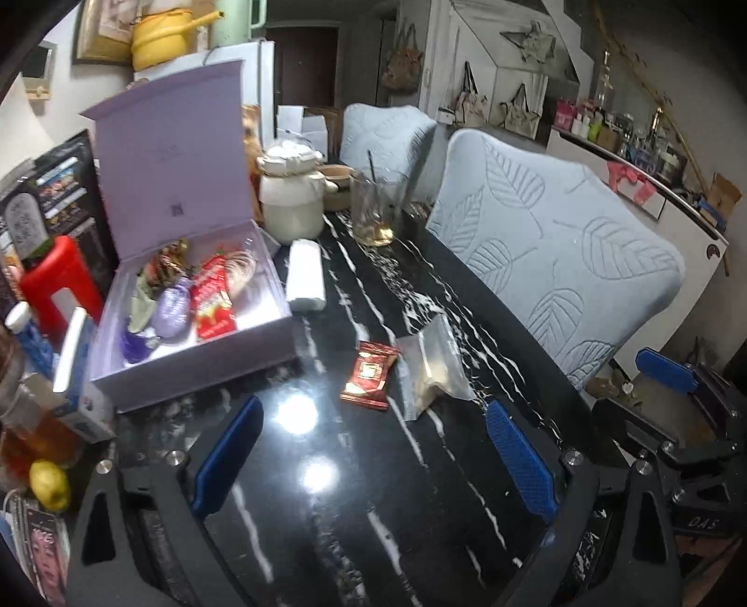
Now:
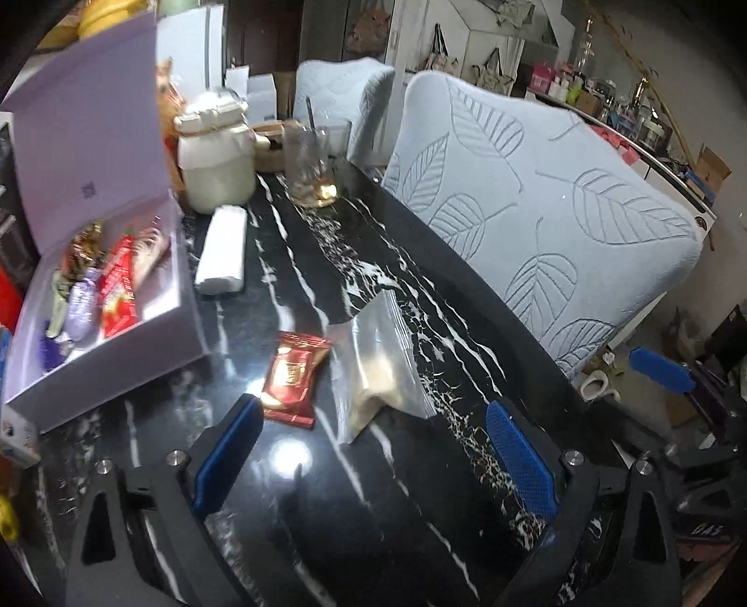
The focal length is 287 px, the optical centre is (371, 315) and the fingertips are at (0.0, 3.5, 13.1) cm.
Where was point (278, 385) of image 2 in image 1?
[362, 379]
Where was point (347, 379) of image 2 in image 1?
[412, 376]
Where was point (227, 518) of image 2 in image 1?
[315, 477]
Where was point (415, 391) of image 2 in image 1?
[464, 384]
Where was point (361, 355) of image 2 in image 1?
[426, 356]
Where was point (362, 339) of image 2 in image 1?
[426, 346]
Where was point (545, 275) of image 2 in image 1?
[559, 306]
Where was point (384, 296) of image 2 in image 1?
[439, 317]
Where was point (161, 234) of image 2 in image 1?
[251, 257]
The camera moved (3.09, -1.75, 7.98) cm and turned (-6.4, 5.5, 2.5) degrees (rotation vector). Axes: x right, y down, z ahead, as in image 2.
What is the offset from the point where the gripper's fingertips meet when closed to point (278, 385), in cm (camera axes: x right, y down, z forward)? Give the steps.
In image 1: (362, 379)
Lens distortion: too large to triangulate
Depth by eye ≈ 18.5 cm
Right of the camera ≈ -6.4 cm
Down from the camera ≈ 4.8 cm
Offset = (right, down, depth) - fingertips = (-6.4, 4.8, 18.5) - (0.0, 3.5, 13.1) = (-6.4, 1.3, 5.4) cm
Between the fingers? no
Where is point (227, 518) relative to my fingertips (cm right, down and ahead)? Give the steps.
In image 1: (315, 477)
Lens distortion: too large to triangulate
Depth by eye ≈ 12.8 cm
Right of the camera ≈ -9.0 cm
Down from the camera ≈ 12.6 cm
Offset = (right, down, depth) - fingertips = (-9.0, 12.6, 12.8) - (0.0, 3.5, 13.1) = (-9.0, 9.1, -0.3) cm
Between the fingers? no
